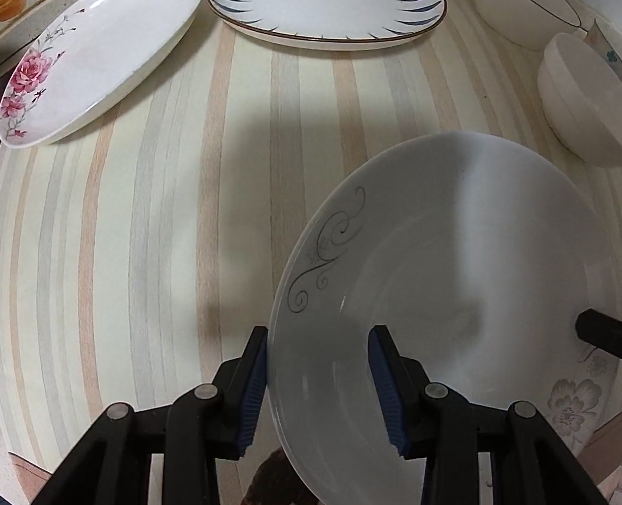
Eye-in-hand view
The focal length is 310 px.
(1) How far does the point at (521,229) lie from the point of view of this shot?
[A] 23 centimeters
[B] 15 centimeters
Solution: [B]
(2) what depth is the point at (233,351) at
[A] 17 centimeters
[B] 30 centimeters
Solution: [A]
(3) From where the camera sits, does the point at (465,12) lie nearer than the point at (391,227)?
[A] Yes
[B] No
Solution: [B]
(4) the point at (286,58) vs the point at (411,291), which is further away
[A] the point at (411,291)
[B] the point at (286,58)
Solution: [B]
(5) How far away does the point at (338,203) sit from the point where this was shot?
[A] 40 centimeters
[B] 74 centimeters
[C] 12 centimeters
[D] 22 centimeters
Solution: [C]
